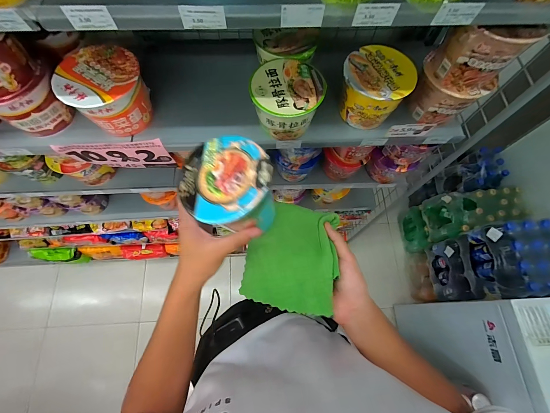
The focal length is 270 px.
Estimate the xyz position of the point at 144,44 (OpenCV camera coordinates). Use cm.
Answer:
(-31.9, -39.7, 65.1)

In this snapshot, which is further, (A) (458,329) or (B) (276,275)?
(A) (458,329)

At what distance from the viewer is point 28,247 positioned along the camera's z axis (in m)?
1.256

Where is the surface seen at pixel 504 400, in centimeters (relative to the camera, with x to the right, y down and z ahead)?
(74.0, 62.3, 85.6)

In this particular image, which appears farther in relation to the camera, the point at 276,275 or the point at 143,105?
the point at 143,105

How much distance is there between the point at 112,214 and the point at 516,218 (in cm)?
177.9

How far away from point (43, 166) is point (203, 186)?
680mm

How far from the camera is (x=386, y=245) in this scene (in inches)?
66.03

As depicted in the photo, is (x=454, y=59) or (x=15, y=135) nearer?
(x=454, y=59)

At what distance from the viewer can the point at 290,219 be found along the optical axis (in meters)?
0.420

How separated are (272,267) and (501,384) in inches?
38.91

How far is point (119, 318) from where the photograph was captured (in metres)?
1.553

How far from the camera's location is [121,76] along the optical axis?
47.4cm

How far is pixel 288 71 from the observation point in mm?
510

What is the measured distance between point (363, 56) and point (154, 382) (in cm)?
64.2

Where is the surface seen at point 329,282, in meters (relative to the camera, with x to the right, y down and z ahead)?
(0.076, 0.105, 0.367)

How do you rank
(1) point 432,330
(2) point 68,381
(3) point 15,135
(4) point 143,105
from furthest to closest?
1. (2) point 68,381
2. (1) point 432,330
3. (3) point 15,135
4. (4) point 143,105

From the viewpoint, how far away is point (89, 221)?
105.2 centimetres

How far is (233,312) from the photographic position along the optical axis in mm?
571

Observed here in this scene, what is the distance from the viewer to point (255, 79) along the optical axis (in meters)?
0.497

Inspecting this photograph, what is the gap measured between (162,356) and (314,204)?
79.1 cm

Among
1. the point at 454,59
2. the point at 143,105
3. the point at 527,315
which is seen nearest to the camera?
the point at 454,59

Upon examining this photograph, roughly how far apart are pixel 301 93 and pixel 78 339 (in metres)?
1.764
